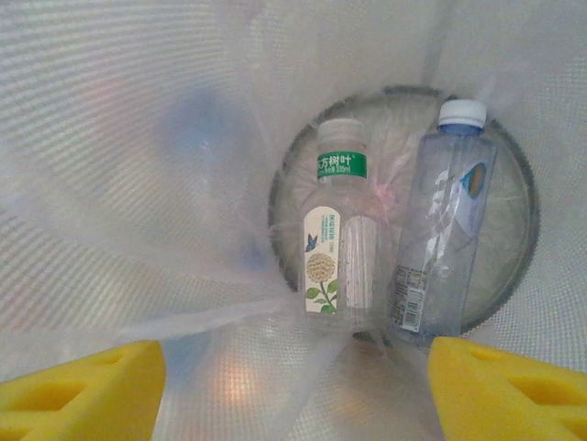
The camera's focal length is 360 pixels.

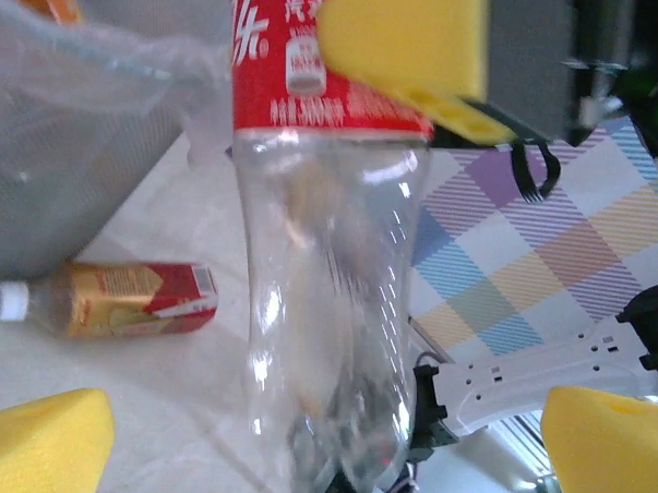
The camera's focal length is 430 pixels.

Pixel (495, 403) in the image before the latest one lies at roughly 0.064 meters from the camera.
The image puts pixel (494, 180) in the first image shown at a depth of 0.288 meters.
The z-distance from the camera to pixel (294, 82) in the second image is 0.107 meters.
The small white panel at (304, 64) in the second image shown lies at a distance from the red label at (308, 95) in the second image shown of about 0.007 meters.
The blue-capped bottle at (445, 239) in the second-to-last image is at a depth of 0.259 meters.
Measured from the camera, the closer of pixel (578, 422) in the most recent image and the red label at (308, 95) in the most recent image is pixel (578, 422) in the most recent image.
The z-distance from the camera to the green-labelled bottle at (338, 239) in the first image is 0.264 meters.
